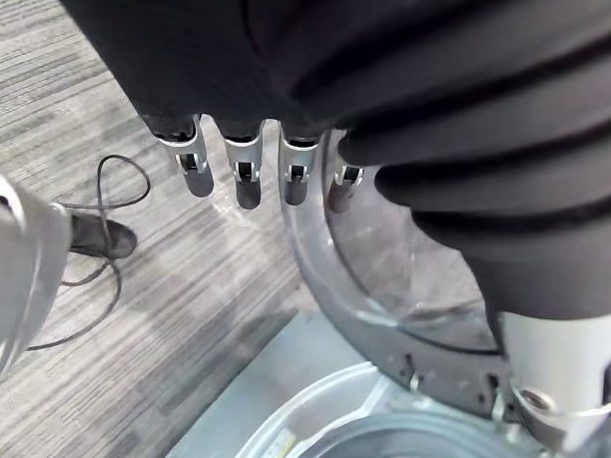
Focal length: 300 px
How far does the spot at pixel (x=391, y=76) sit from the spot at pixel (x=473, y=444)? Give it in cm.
38.8
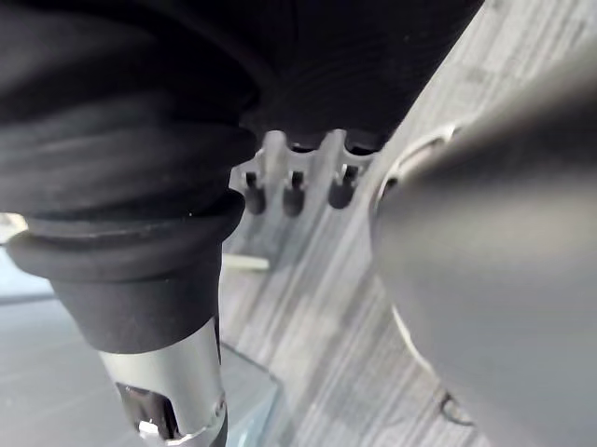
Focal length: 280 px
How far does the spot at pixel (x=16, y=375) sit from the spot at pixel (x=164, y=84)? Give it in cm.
61.1
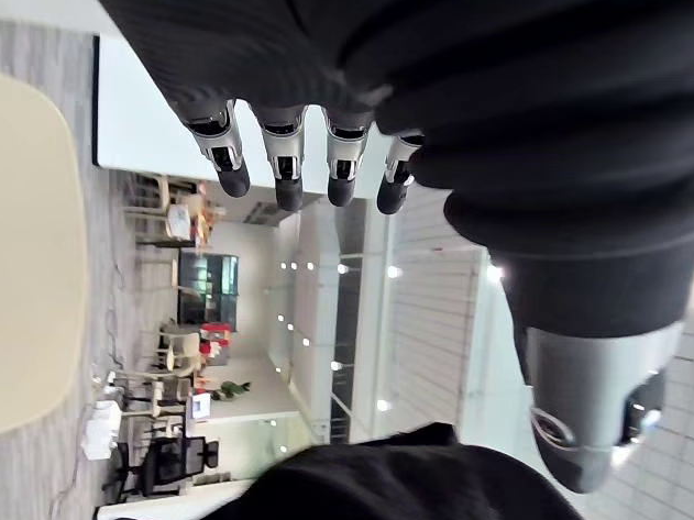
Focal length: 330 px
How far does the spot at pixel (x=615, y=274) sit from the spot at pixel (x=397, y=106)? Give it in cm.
5.3
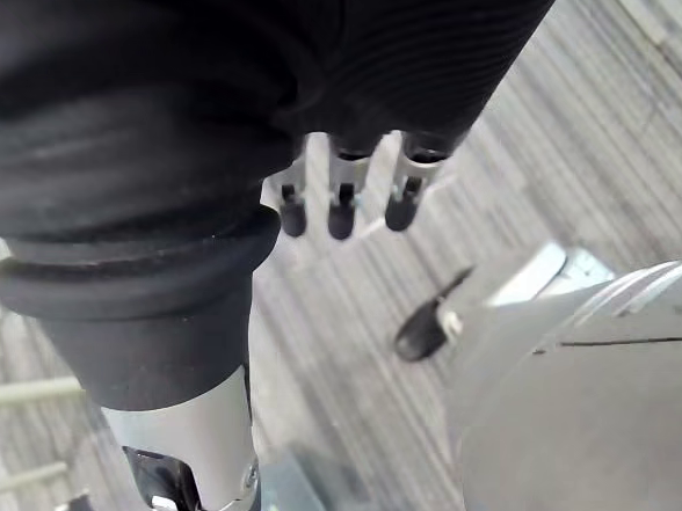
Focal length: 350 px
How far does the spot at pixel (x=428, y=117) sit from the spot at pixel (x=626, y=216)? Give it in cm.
60.8
